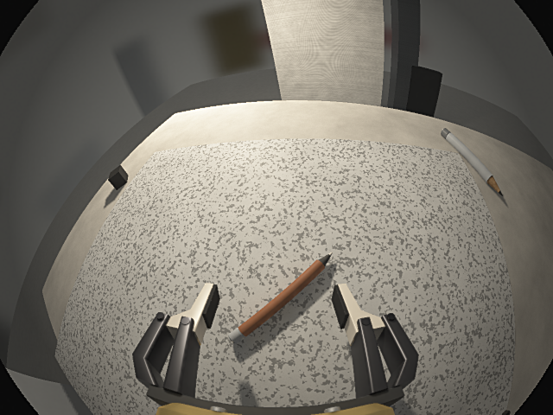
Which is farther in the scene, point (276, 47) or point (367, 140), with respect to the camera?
point (276, 47)

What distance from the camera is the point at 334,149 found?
9.07 inches

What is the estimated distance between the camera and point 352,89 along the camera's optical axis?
34.86 inches

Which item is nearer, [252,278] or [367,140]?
[252,278]

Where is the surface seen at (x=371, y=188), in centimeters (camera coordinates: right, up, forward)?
(9.6, 2.0, 18.3)

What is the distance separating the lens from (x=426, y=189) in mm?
168

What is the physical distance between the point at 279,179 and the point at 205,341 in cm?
17.3

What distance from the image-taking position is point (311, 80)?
931mm

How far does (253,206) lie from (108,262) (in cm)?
20.7

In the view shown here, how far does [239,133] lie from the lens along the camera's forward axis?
0.990 feet

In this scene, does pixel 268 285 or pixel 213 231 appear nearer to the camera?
pixel 268 285

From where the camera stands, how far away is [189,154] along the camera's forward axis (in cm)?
28.8

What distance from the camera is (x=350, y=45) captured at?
69.1 centimetres

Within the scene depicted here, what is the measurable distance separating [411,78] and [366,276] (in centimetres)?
203.5

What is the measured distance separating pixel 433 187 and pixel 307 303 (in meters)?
0.181

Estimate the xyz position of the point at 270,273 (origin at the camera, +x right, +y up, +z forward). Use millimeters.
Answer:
(-5, -52, 148)

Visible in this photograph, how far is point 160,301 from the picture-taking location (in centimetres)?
14.4
